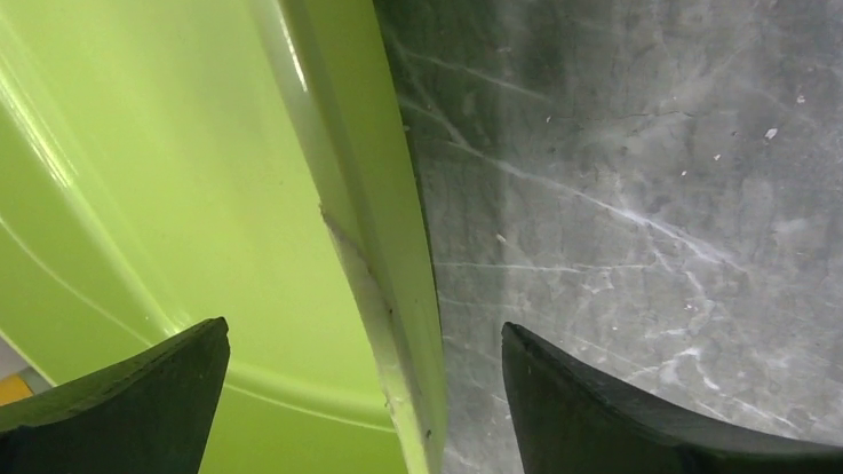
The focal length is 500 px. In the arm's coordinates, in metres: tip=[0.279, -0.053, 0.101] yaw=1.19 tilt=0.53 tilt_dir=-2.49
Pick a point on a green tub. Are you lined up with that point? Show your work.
Green tub: pixel (157, 178)
Spot straight below the gripper: (415, 265)
Offset right in the image ≈ -0.163 m
Offset up in the image ≈ -0.012 m (measured in the arm's xy plane; from this camera angle, the point appears above the landing spot)
Image right, in the arm's axes = (cos(yaw), sin(yaw)) = (cos(1.19), sin(1.19)) = (0.372, 0.928)
Image up, in the arm's axes = (-sin(yaw), cos(yaw)) = (-0.928, 0.372)
Move = offset right × image right + offset up × image up = -0.163 × (0.372, 0.928) + (-0.012) × (-0.928, 0.372) = (-0.050, -0.156) m
Goal = tip + move = (0.279, -0.053) + (-0.050, -0.156) = (0.229, -0.209) m
Distance to move = √((-0.050)² + (-0.156)²) = 0.164 m
Lined up (within 0.02 m)? 0.164 ≥ 0.02, so no
